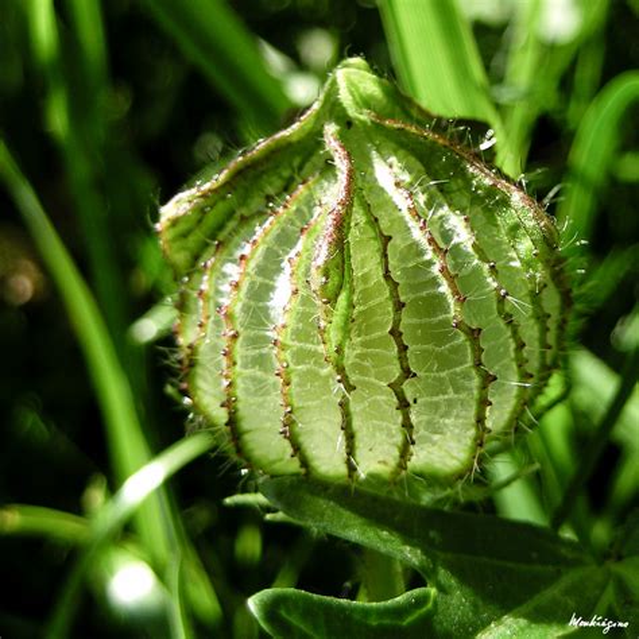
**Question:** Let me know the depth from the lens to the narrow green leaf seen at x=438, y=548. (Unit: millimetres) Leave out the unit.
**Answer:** 77

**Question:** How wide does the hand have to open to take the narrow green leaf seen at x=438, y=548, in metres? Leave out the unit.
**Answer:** 0.006

